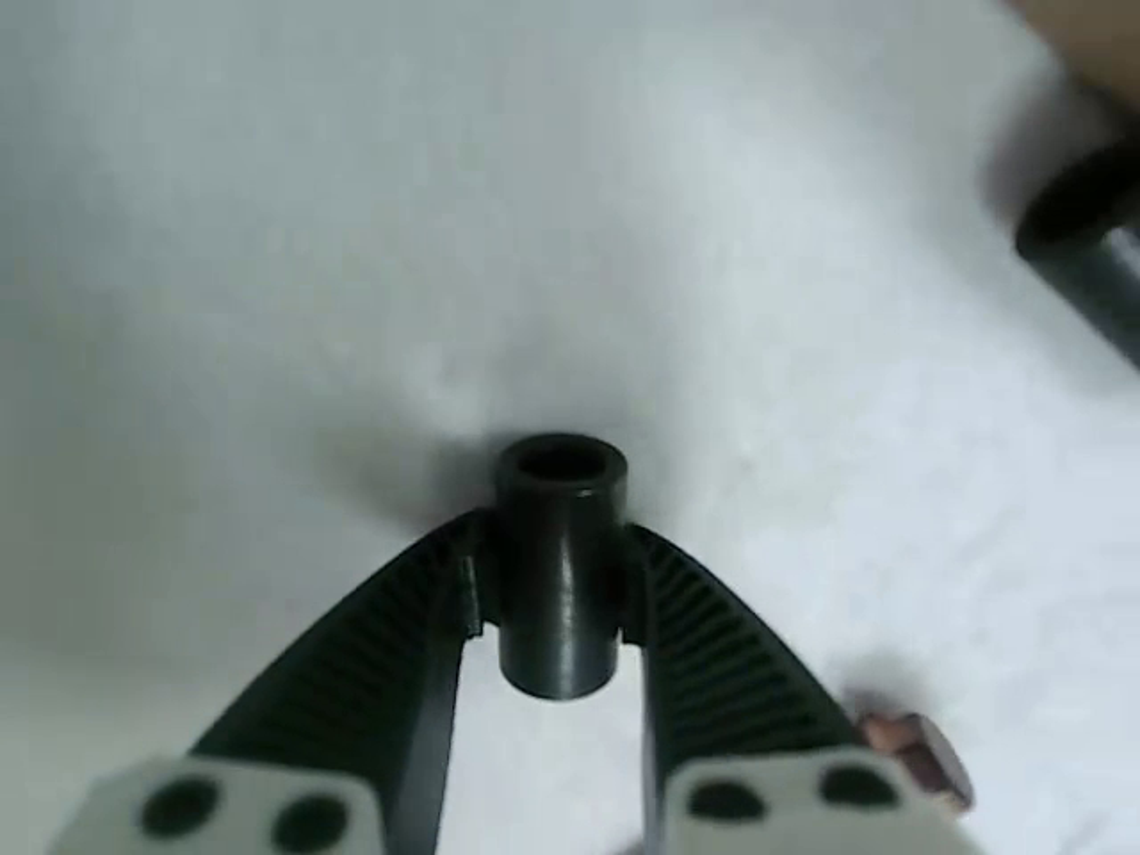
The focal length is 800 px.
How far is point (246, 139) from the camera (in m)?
0.13
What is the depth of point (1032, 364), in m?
0.14
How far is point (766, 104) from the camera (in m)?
0.13
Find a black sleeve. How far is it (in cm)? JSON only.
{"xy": [561, 570], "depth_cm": 12.5}
